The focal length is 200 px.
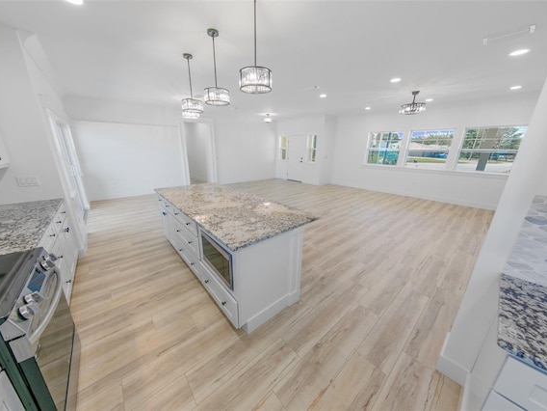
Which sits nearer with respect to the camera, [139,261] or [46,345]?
[46,345]

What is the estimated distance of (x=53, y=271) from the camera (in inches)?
46.7

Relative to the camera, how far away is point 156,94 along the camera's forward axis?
4.32 metres

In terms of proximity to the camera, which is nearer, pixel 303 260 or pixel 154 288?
pixel 154 288

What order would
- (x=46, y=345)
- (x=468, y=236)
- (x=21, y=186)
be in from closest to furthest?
(x=46, y=345) < (x=21, y=186) < (x=468, y=236)

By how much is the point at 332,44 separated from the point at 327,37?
20 cm

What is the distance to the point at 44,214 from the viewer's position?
5.93 ft

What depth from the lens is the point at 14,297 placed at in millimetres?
857

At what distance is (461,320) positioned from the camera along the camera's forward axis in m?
1.34

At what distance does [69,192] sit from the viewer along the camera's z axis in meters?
2.77

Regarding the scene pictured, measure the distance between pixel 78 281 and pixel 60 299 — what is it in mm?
1398

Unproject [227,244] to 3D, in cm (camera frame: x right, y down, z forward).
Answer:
(-31, 26, 132)

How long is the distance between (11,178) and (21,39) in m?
1.42

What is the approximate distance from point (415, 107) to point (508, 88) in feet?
5.86

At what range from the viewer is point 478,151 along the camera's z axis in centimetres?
527

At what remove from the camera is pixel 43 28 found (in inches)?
76.6

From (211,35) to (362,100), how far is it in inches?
165

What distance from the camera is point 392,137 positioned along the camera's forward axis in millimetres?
6568

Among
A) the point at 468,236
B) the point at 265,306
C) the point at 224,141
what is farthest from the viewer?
the point at 224,141

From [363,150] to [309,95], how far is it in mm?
3442

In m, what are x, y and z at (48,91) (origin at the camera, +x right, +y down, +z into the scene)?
(-3.51, -1.77, 2.98)

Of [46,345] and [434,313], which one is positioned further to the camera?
[434,313]

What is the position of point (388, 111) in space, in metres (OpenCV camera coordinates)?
(3.46, -2.86, 6.31)
